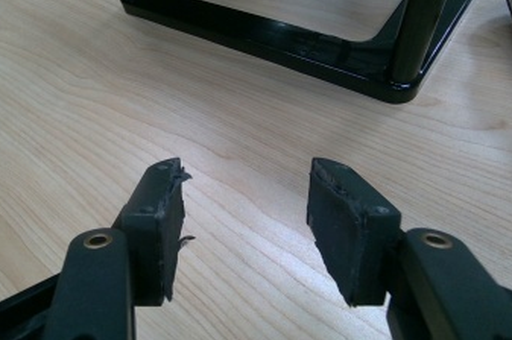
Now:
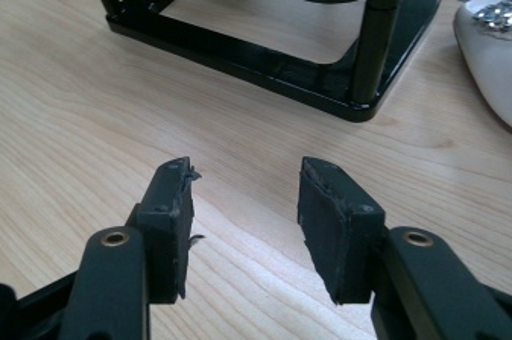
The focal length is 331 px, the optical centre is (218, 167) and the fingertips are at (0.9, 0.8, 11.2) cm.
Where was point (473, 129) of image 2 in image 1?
out of view
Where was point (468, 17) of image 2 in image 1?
out of view
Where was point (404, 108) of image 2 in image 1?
[449, 87]
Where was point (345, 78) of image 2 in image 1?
[384, 56]
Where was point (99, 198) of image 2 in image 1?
[122, 188]
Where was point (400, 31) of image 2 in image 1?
[451, 1]
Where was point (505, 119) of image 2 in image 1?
out of view
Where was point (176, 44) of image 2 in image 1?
[196, 25]
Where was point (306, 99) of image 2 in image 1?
[340, 80]
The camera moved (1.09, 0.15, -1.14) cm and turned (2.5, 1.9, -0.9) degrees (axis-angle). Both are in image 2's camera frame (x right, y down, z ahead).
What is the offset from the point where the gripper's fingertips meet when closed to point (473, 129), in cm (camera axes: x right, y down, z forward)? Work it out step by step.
In image 1: out of view, so can't triangulate
Estimated depth: about 19.6 cm
Right of the camera: about 15.3 cm
Down from the camera: about -2.3 cm
From the fingertips = (right, down, depth) - fingertips = (15.3, -2.3, 19.6) - (0.9, 0.8, 11.2) = (14.4, -3.1, 8.4) cm
Between the fingers? no
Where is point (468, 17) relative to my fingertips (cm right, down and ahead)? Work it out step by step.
In image 1: out of view, so can't triangulate
Estimated depth: about 20.7 cm
Right of the camera: about 15.8 cm
Down from the camera: about -9.5 cm
From the fingertips = (right, down, depth) - fingertips = (15.8, -9.5, 20.7) - (0.9, 0.8, 11.2) = (14.9, -10.3, 9.5) cm
Between the fingers? no
